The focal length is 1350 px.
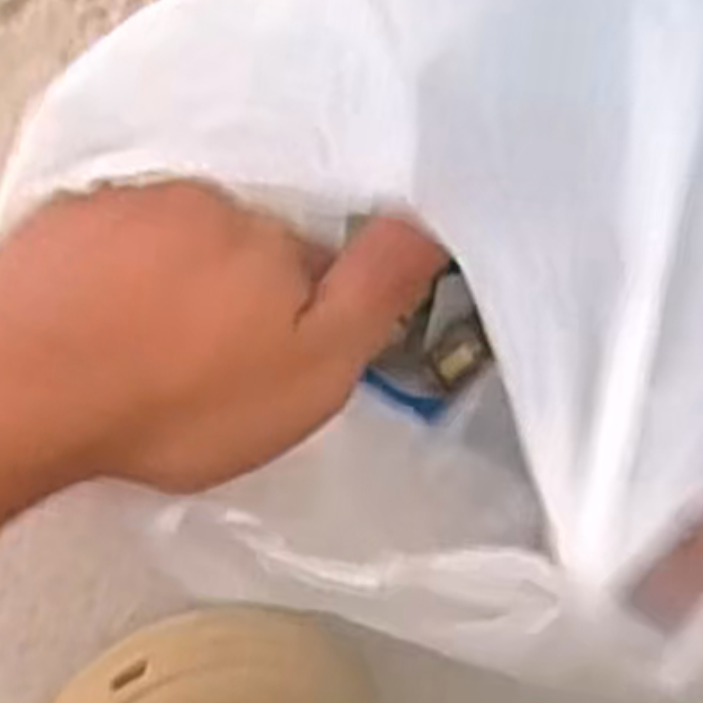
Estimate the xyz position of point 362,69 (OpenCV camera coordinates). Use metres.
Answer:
(0.003, -0.072, 0.363)

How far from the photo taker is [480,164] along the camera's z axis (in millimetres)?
341

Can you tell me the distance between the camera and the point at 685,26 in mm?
353

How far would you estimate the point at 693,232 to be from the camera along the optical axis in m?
0.33

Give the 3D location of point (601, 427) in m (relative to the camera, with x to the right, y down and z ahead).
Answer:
(0.059, 0.018, 0.316)

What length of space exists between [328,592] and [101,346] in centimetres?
9.6

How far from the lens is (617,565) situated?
0.991ft

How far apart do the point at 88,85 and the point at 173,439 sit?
11.8 cm

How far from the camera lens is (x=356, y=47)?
36.6cm

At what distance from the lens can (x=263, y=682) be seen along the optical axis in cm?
47.1

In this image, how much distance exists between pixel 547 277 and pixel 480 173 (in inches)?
1.22

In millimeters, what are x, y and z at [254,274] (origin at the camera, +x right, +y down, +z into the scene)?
(-24, -19, 350)

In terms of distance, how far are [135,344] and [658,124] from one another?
140 millimetres

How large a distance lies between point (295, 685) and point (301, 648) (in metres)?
0.01

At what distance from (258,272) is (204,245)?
0.01 meters

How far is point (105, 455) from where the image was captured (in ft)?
1.05

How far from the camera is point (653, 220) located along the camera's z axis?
0.33 meters

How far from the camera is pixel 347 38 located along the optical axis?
14.57 inches
